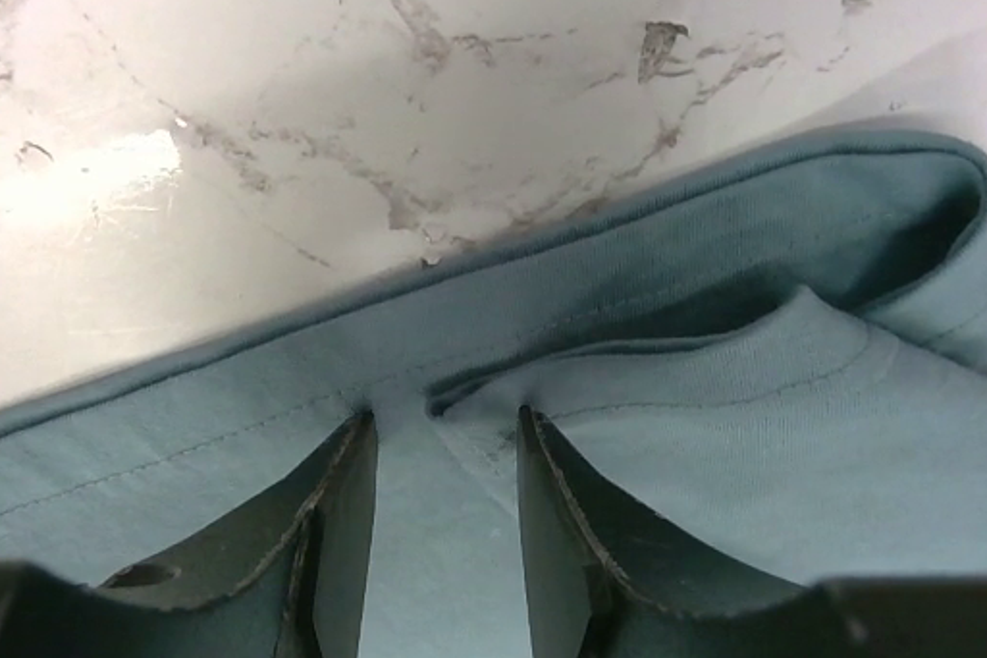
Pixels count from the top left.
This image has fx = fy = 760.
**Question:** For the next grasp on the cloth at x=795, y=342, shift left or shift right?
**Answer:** Right.

